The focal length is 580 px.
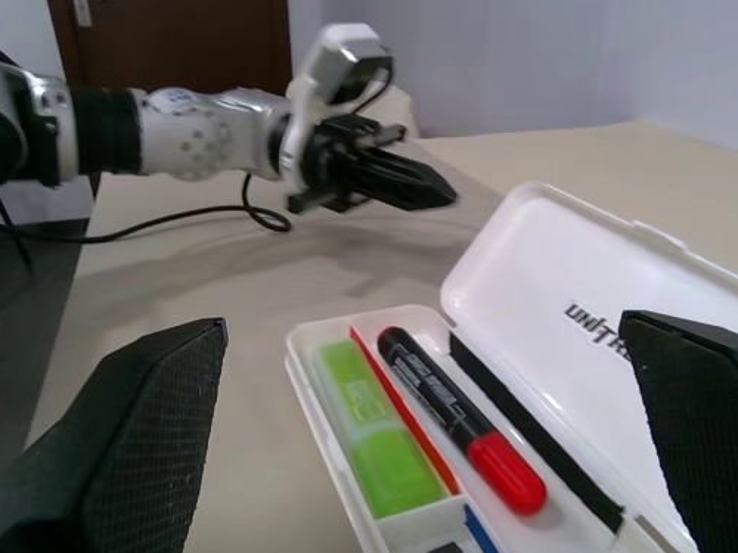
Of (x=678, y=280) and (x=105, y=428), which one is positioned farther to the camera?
(x=678, y=280)

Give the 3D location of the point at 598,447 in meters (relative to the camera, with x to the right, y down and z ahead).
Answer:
(0.102, 0.076, 0.252)

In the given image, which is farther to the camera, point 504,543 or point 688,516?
point 504,543

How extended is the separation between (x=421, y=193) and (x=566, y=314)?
0.456 feet

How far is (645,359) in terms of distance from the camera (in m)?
0.09

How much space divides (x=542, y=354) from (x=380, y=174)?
0.553 feet

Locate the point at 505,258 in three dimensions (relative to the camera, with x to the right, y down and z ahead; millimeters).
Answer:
(79, -10, 335)

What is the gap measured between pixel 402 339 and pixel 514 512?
10.9 centimetres

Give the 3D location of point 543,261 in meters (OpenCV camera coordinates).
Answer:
(0.095, -0.008, 0.314)

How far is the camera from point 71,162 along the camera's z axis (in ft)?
1.21

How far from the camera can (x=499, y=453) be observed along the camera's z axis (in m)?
0.24

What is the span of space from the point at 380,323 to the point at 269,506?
128 millimetres

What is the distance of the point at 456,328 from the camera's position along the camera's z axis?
0.34 metres

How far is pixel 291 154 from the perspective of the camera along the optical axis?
40.6 cm

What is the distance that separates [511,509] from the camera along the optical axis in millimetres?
229

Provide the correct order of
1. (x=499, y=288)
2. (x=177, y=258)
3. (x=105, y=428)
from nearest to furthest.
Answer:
1. (x=105, y=428)
2. (x=499, y=288)
3. (x=177, y=258)

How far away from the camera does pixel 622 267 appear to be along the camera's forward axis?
0.28 metres

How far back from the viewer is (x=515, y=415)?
274 millimetres

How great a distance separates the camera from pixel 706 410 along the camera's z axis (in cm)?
7.5

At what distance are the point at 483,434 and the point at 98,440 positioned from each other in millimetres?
210

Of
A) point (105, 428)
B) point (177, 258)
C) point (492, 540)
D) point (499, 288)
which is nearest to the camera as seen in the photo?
point (105, 428)

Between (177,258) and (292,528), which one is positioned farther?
(177,258)

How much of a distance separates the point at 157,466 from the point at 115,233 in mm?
469
